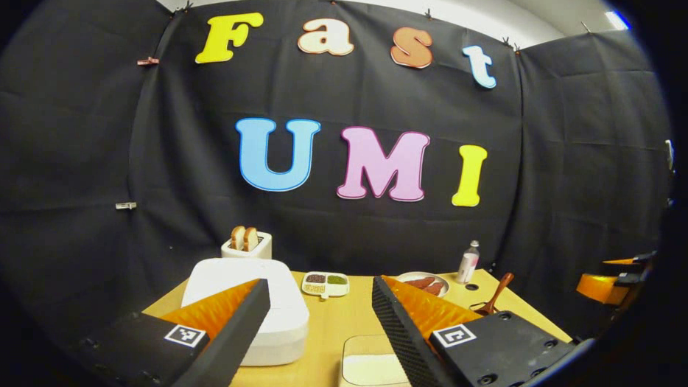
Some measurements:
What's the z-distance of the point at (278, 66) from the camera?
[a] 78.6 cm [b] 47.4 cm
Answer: a
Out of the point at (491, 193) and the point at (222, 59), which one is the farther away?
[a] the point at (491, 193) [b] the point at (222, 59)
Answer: a
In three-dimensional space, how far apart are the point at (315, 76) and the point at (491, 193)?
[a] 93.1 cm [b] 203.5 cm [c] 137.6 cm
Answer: a
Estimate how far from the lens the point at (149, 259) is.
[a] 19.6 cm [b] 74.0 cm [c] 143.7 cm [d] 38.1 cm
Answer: b
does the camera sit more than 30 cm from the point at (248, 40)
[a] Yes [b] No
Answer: a
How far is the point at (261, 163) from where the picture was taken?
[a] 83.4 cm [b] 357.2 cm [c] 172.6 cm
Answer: a
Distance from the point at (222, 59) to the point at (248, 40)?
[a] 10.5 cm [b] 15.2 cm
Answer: b
